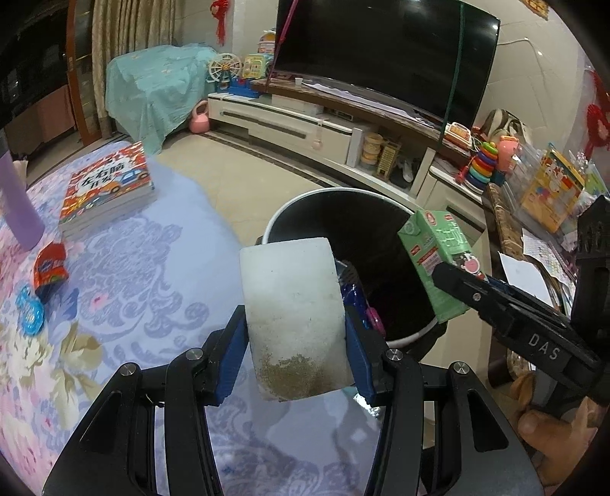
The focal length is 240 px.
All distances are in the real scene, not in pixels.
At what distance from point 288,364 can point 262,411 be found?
0.08m

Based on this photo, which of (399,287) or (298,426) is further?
(399,287)

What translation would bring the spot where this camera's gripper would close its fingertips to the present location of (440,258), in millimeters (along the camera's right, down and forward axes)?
(104, -30, 13)

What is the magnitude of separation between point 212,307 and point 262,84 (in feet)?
4.58

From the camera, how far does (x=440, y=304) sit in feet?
0.47

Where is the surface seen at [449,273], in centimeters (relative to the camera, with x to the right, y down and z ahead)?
(9.9, 1.5, 12.5)

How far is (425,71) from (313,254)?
1191 mm

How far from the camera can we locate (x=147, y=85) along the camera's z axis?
111.8cm

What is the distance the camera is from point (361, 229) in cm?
31.5

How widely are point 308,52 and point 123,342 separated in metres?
1.47

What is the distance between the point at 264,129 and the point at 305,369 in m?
1.46

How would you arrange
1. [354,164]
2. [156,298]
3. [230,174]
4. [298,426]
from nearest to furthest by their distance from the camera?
[298,426]
[156,298]
[354,164]
[230,174]

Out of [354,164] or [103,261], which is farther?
[354,164]

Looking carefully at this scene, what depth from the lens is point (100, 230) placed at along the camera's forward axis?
238 mm

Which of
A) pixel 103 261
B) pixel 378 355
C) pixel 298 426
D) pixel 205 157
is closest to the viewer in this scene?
pixel 378 355

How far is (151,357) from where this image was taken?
0.15 metres

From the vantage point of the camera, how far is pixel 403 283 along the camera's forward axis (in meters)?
0.29

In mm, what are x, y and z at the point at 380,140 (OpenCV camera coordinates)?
(429, -543, 1009)

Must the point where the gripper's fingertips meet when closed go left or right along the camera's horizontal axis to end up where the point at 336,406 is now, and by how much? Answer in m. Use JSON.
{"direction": "right", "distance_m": 0.033}

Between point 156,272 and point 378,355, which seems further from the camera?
point 156,272

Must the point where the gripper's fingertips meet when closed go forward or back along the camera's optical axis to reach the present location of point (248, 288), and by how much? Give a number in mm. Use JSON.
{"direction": "back", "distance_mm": 25}

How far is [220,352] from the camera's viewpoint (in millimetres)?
79

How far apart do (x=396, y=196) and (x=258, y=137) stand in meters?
0.91

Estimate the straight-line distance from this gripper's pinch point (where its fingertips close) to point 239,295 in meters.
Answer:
0.08

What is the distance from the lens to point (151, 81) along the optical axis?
113.7 cm

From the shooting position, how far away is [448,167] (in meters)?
0.86

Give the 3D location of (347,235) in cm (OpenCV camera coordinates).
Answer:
(7.6, -2.2, 32.6)
